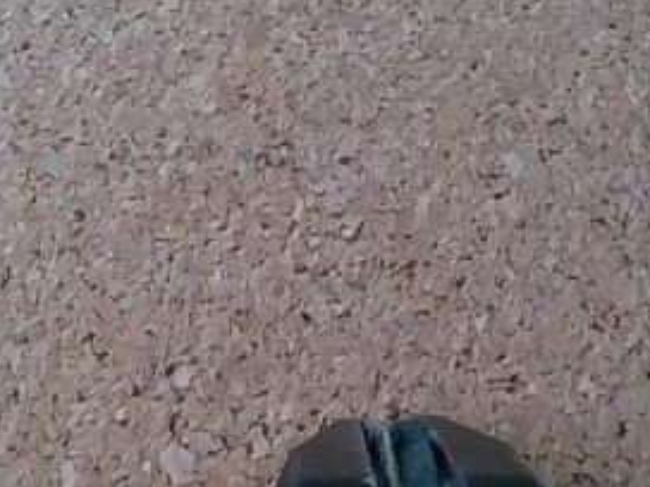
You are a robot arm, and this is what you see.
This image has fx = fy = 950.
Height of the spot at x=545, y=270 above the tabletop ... 0.0 centimetres
